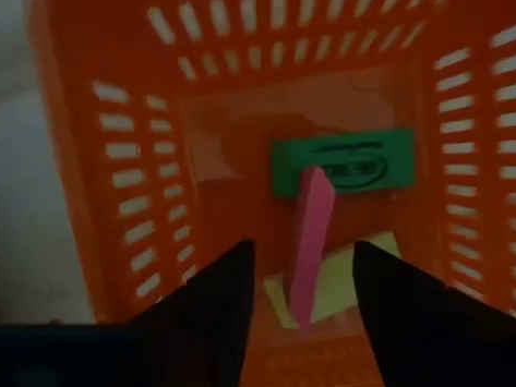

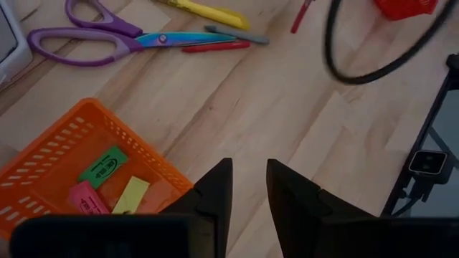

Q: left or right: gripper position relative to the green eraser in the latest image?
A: Right
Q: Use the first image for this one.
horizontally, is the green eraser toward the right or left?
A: Right
